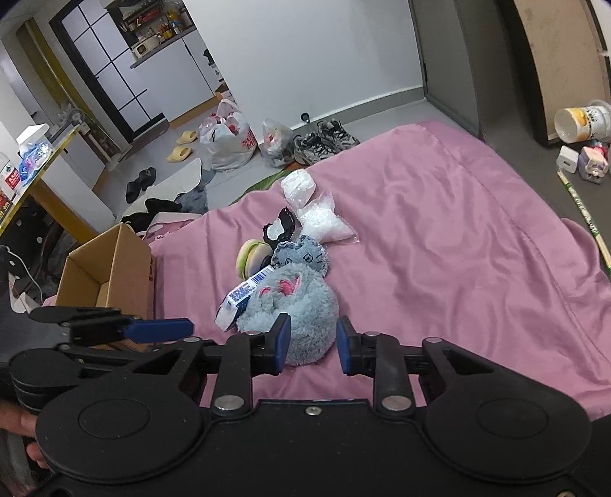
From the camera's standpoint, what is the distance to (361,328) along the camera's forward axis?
0.265 meters

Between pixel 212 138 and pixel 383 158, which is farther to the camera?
pixel 212 138

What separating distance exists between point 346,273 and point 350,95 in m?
1.215

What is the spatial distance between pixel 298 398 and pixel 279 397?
0.019 metres

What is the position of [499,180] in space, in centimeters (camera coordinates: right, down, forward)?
(22.3, -8.7, 28.5)

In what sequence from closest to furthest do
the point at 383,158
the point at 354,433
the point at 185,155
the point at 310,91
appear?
1. the point at 354,433
2. the point at 383,158
3. the point at 310,91
4. the point at 185,155

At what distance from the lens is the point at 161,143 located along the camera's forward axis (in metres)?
2.086

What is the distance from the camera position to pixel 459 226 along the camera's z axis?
0.280 m

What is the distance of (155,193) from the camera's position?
1.521m

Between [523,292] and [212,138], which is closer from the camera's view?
[523,292]

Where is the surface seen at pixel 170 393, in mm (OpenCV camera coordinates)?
(-34, 33, 55)

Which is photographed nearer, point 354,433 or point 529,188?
point 354,433

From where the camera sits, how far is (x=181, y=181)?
1503 millimetres

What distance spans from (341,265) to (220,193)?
113.9cm

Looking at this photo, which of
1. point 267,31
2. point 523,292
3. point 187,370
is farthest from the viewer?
point 267,31

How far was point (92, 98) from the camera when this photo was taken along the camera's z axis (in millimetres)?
1951

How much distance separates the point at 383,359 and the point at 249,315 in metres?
0.196

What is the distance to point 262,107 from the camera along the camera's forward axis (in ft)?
3.903

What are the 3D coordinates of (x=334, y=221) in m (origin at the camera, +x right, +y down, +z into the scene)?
(0.023, -0.035, 0.316)

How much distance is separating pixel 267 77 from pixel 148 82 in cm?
152.2

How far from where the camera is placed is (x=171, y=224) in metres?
1.134

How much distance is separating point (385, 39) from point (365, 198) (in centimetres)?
116.0

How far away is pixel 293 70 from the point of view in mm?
1078
